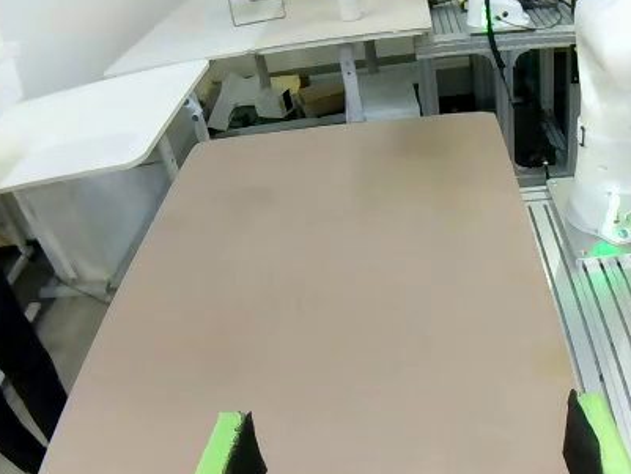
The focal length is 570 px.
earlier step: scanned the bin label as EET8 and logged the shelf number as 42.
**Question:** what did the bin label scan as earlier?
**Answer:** the bin label scanned as EET8.

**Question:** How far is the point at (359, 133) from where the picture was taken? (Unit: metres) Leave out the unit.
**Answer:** 1.054

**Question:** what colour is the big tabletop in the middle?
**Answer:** it's a tan or light brown colour.

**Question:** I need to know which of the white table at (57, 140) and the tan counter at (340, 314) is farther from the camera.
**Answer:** white table

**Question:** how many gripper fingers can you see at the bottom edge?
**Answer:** there are two gripper fingers.

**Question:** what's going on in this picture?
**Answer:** it's a view over a big empty work surface in a workshop or lab, with more tables behind it and robot equipment off to the right.

